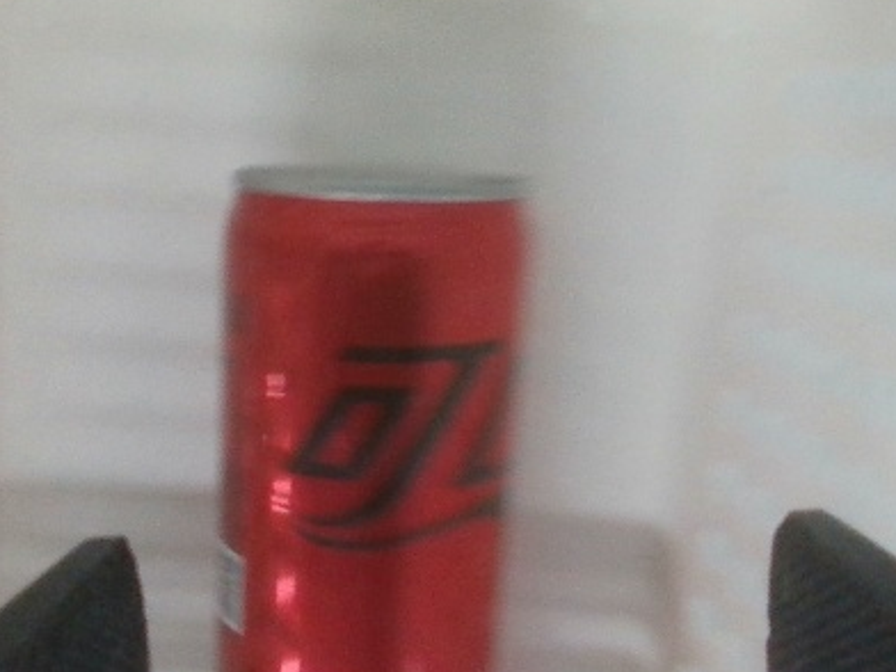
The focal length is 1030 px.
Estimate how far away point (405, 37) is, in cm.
21.2
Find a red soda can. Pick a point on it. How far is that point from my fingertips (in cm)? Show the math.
Where the fingertips would meet: at (468, 608), depth ≈ 11.9 cm
Red soda can: at (369, 478), depth ≈ 17.8 cm
Ahead = object depth − fingertip depth = 17.8 − 11.9 = 5.9 cm
Right of the fingertips ≈ -1.5 cm
Down from the fingertips ≈ -0.7 cm
Total distance = √(ahead² + right² + down²) = √(5.9² + (-1.5)² + (-0.7)²) = 6.1 cm
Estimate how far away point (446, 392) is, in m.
0.179
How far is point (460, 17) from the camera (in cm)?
21.1
